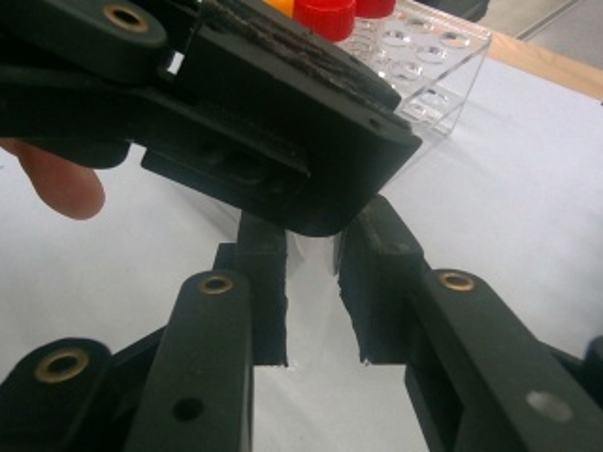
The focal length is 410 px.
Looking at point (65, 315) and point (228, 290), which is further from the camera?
point (65, 315)

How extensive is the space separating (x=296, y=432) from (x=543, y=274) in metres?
0.156

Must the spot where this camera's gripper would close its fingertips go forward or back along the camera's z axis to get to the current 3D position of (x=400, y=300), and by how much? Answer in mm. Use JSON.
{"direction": "back", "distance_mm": 32}

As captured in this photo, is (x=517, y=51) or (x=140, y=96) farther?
(x=517, y=51)

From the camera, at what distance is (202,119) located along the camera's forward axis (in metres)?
0.070

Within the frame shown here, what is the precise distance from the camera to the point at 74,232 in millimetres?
224

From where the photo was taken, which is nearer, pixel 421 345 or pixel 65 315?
pixel 421 345

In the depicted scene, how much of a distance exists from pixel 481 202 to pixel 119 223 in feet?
0.711

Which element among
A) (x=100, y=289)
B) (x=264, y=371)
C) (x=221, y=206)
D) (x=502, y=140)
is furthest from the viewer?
(x=502, y=140)

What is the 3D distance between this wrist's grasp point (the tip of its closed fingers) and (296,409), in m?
0.092

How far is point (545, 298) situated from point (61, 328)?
0.242 metres

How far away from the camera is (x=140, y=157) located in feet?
0.872

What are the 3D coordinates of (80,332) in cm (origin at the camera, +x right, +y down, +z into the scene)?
(-10.5, 5.0, 18.8)

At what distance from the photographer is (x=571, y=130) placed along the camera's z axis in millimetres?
307

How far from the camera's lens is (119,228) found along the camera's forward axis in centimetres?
22.7

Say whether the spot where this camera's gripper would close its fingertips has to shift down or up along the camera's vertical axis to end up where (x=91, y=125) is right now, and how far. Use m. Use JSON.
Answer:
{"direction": "up", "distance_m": 0.026}

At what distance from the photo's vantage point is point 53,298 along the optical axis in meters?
0.198

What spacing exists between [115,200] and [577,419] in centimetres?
24.3

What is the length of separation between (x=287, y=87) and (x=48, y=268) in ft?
0.639

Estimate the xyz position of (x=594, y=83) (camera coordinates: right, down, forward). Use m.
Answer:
(0.270, -0.132, 0.389)

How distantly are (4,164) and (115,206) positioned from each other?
87mm

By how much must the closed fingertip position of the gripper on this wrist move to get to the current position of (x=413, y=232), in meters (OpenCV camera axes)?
(0.060, -0.005, 0.125)

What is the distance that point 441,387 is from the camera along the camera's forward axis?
7.0cm

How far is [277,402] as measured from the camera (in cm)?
17.5

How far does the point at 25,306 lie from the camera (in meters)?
0.194

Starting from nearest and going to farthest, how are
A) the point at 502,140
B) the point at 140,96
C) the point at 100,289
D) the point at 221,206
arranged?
1. the point at 140,96
2. the point at 100,289
3. the point at 221,206
4. the point at 502,140

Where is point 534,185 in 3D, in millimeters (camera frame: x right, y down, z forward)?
(149, -26, 269)
